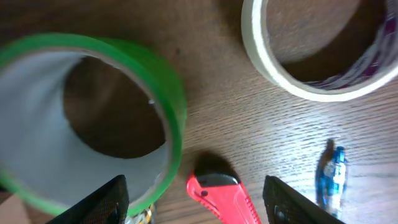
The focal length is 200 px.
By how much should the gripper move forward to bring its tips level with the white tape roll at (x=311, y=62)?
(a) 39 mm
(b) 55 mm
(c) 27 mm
(b)
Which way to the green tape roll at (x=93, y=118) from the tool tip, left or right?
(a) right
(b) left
(b)
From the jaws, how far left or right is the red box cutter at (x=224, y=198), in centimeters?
right: 1.9 cm
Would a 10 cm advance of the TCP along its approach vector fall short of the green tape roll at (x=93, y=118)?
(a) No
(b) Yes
(a)
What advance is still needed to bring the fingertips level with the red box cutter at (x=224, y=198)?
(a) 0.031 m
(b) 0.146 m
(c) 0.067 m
(a)
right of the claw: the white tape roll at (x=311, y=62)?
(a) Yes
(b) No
(a)
